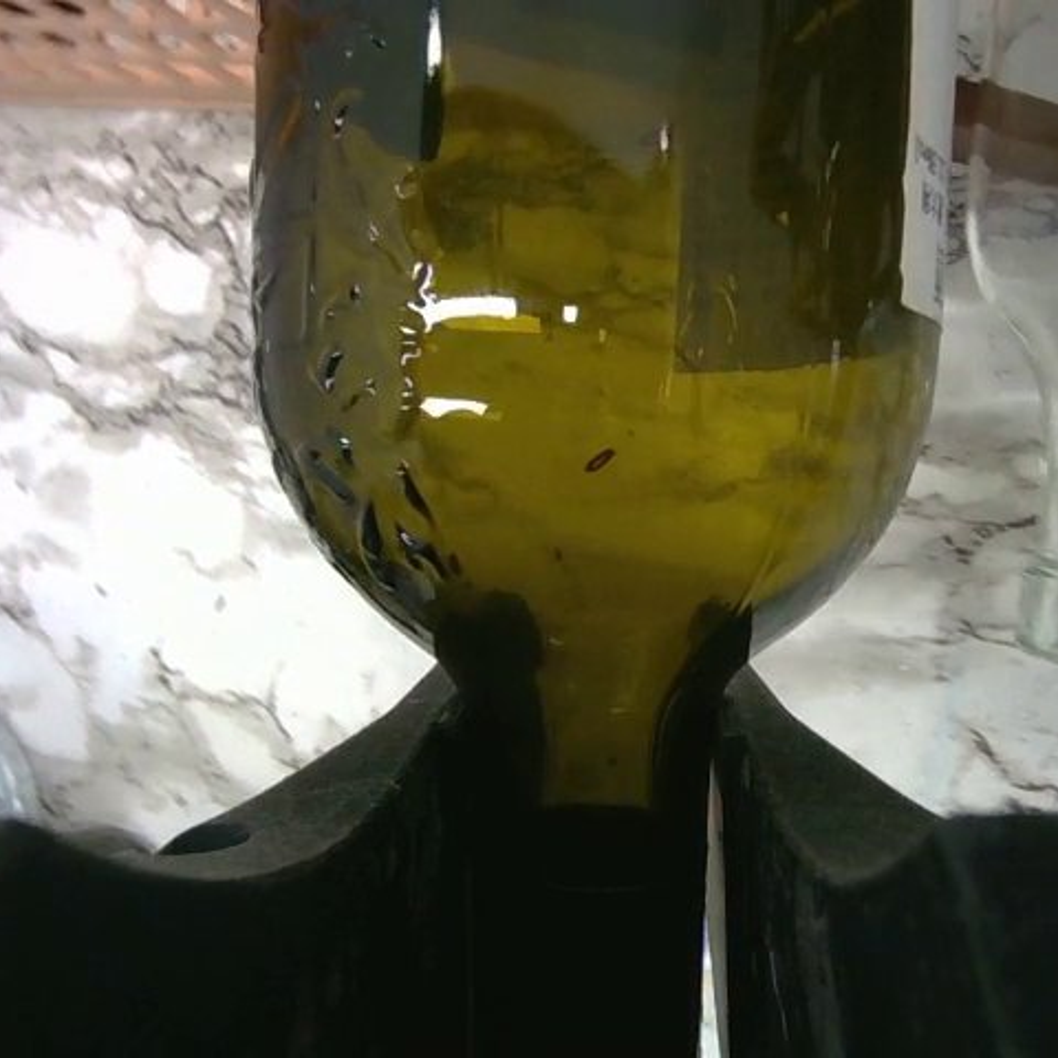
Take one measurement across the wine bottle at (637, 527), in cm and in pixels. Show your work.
Actual span: about 6.3 cm
Edges: (311, 527), (882, 527)
Span in the image = 882 - 311 = 571 px
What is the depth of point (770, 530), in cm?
9.8
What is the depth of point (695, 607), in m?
0.10
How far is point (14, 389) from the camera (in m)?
0.35
